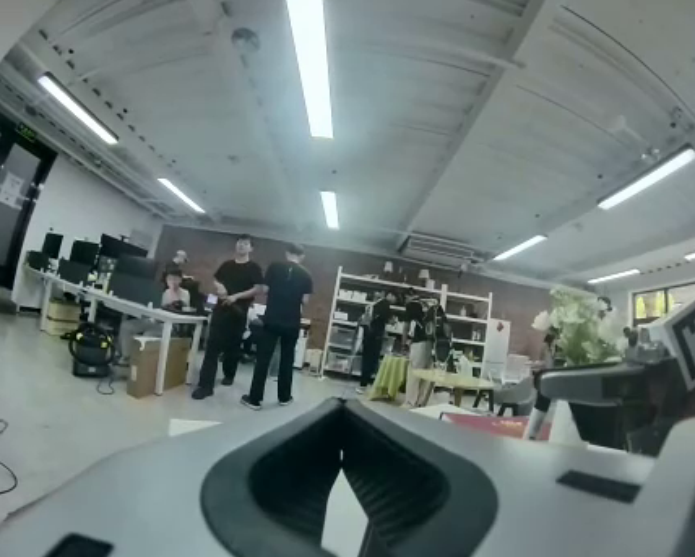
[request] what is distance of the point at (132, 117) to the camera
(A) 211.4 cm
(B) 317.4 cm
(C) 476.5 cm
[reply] (A)
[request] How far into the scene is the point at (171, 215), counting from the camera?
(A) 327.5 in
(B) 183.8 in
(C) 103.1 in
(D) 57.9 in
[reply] (B)
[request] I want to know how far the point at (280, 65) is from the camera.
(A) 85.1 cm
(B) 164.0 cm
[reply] (B)
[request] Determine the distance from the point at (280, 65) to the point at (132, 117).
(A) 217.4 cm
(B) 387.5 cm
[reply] (A)
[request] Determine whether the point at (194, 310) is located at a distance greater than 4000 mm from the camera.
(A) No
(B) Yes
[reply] (A)
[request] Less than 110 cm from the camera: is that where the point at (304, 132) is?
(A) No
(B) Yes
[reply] (A)
